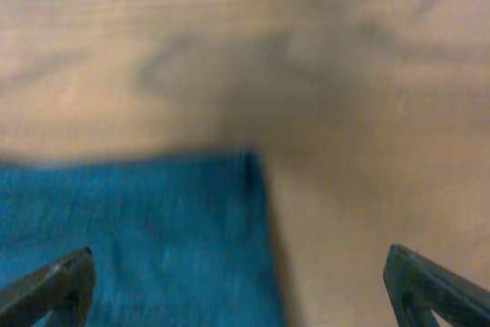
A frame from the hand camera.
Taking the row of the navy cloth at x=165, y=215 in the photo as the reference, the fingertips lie below it.
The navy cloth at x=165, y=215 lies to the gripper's left.
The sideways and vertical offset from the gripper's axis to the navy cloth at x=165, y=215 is 50mm to the left and 47mm down.
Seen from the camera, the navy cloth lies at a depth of 204mm.
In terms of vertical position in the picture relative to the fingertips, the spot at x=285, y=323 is further down.
